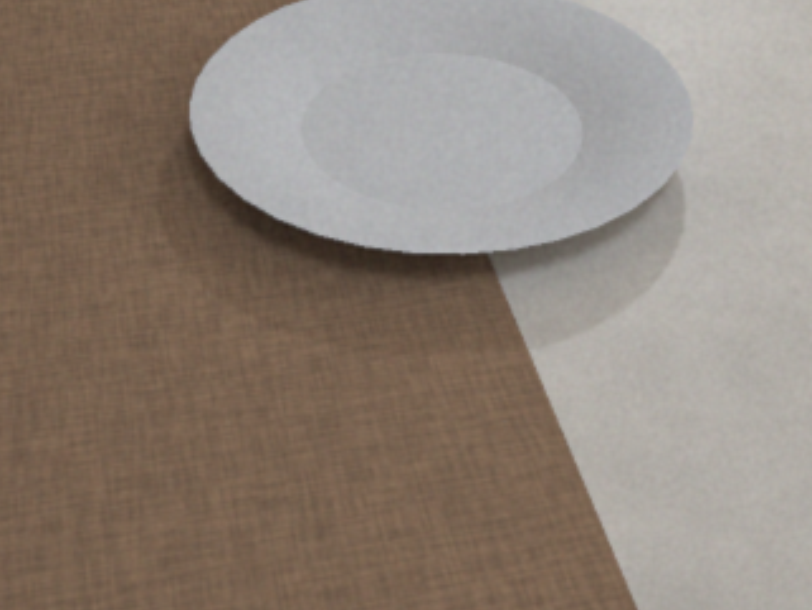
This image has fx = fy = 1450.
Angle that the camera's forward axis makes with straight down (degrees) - 49 degrees
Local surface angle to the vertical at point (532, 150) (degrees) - 90 degrees
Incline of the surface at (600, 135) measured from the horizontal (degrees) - 22 degrees
